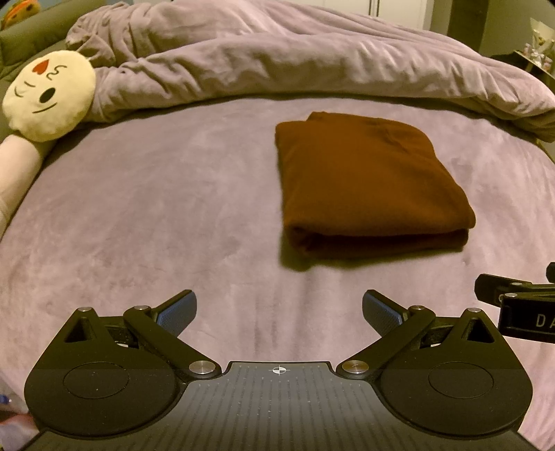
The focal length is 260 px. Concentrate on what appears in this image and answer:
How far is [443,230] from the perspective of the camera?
24.8cm

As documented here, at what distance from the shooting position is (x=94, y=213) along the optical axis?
0.404 m

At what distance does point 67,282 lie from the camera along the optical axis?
284 mm

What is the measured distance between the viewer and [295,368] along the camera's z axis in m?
0.063

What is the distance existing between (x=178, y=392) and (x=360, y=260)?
0.249 meters

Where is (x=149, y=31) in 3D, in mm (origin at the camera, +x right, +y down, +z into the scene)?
(-378, -577, 521)

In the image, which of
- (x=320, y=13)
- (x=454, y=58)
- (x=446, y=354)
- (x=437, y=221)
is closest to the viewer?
(x=446, y=354)

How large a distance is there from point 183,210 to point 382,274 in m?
0.274

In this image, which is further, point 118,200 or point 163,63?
point 163,63

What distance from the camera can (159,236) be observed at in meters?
0.325

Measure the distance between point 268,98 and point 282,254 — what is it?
0.406 meters

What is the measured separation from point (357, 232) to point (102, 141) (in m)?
0.631

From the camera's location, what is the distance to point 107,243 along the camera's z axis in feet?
1.090

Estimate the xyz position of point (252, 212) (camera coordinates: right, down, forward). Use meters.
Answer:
(-0.034, -0.022, 0.332)

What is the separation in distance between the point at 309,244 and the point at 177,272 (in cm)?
15.4

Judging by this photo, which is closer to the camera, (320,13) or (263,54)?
(263,54)

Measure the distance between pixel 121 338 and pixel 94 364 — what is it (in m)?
0.029

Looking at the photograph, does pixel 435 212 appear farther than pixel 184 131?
No

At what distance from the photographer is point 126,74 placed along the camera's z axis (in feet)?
1.602

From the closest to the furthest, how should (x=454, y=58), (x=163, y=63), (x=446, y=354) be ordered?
(x=446, y=354)
(x=454, y=58)
(x=163, y=63)

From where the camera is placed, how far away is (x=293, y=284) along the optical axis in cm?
26.4

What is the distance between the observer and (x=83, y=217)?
1.322 ft

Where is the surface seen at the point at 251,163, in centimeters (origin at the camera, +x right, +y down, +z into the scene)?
(-4.6, -10.9, 41.6)
